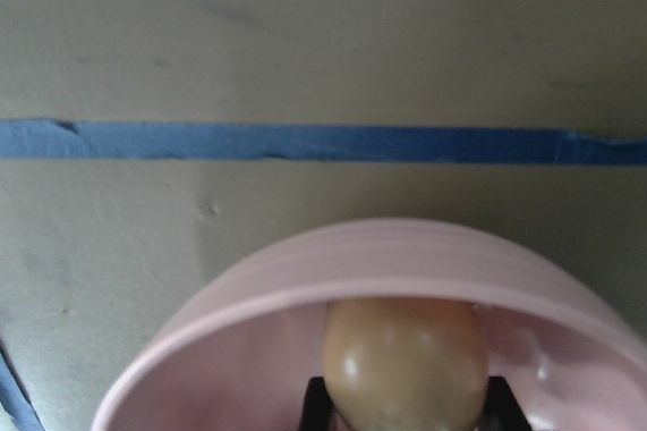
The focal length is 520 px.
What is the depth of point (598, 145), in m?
0.13
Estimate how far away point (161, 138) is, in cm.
13.0
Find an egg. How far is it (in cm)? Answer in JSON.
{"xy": [403, 358], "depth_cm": 12.6}
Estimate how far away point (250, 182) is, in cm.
13.5
